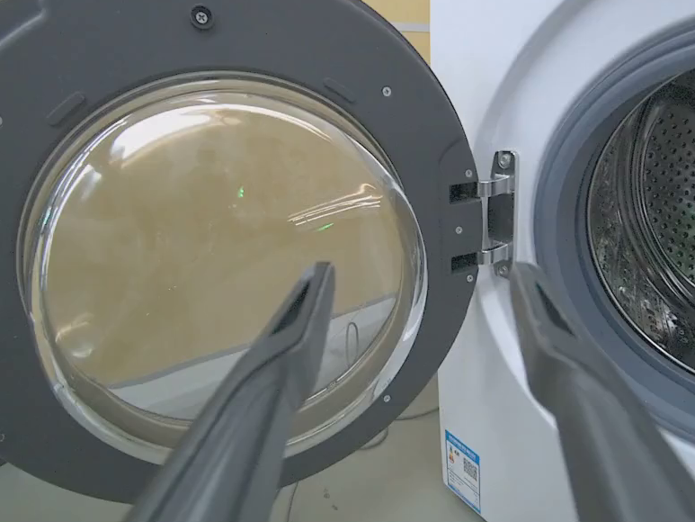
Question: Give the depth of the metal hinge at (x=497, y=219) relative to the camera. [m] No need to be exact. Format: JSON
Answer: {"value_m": 0.45}

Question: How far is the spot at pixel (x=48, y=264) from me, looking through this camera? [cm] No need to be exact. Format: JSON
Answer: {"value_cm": 33}

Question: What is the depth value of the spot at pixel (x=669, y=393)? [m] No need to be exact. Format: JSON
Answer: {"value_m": 0.36}

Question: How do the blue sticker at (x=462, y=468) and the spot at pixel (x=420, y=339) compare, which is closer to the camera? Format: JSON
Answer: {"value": "spot at pixel (x=420, y=339)"}

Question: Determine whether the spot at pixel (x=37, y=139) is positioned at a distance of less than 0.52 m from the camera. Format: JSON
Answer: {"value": true}

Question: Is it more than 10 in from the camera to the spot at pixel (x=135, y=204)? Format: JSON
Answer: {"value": true}

